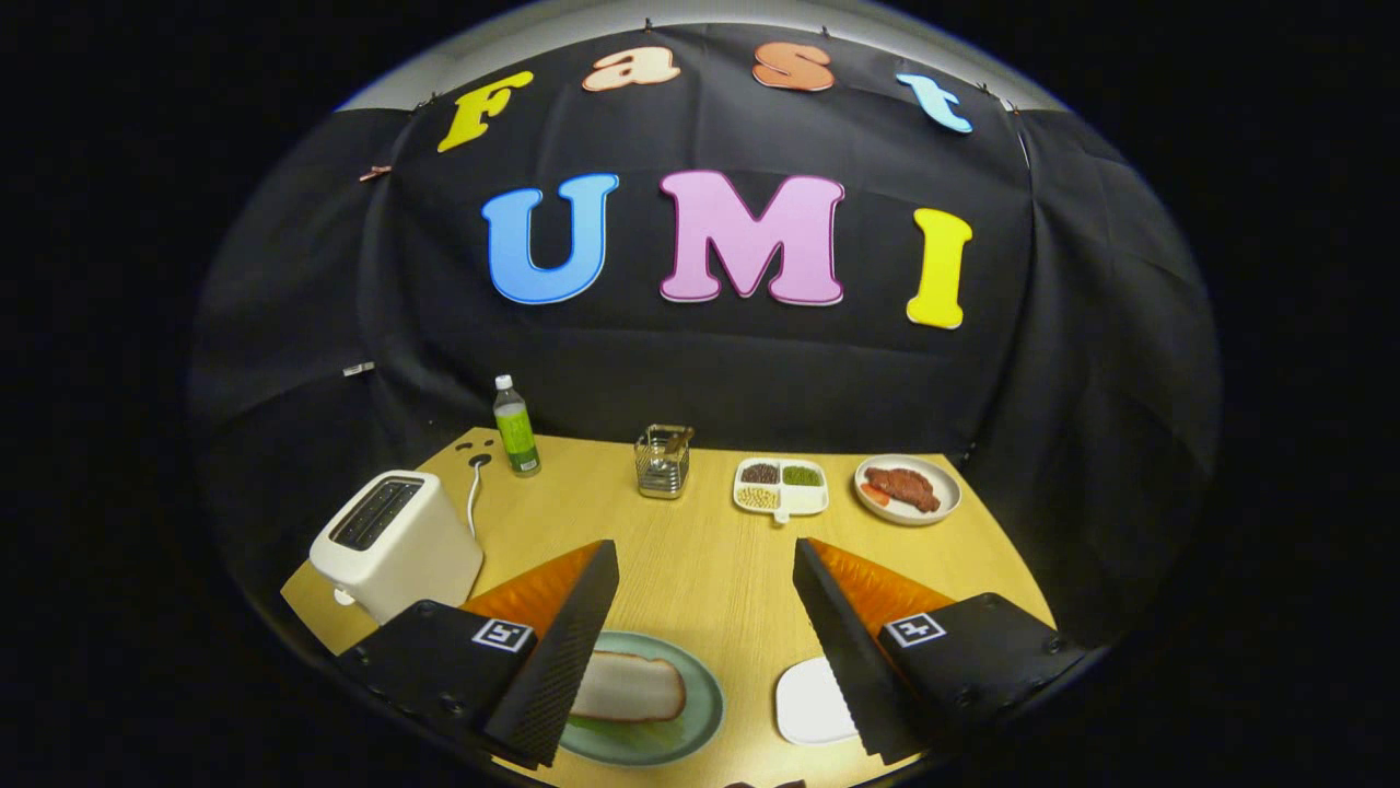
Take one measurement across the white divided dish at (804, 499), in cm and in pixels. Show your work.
Real span ≈ 15.7 cm
Edges: (733, 486), (828, 494)
Span in the image = √((828 − 733)² + (494 − 486)²) = 95 px
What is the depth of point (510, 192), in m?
0.561
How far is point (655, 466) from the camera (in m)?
0.562
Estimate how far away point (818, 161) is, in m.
0.512
